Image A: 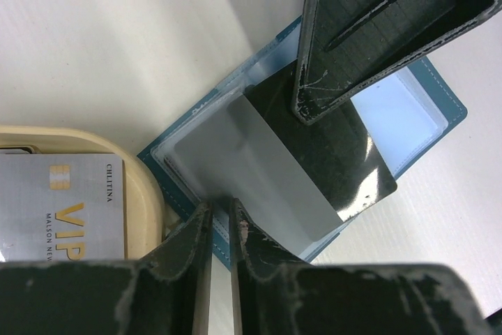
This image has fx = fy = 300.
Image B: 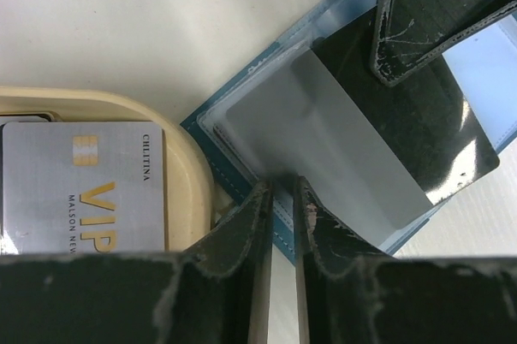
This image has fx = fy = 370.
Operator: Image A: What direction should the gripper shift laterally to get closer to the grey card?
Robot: left
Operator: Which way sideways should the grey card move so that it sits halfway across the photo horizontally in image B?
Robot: right
